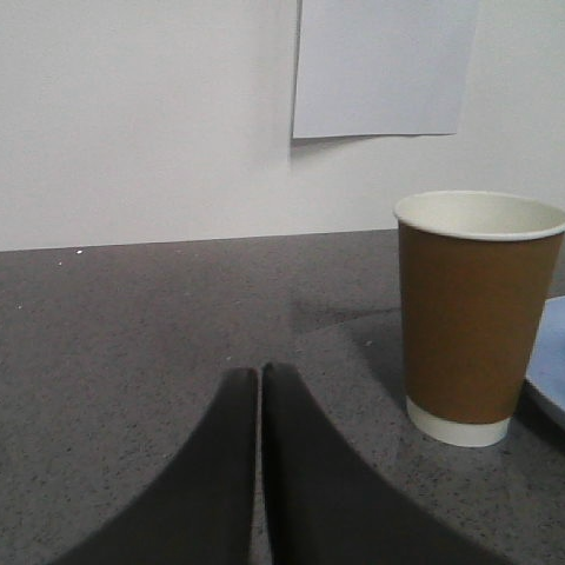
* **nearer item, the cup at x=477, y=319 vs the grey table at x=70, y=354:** the cup
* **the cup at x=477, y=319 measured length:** 5.6 in
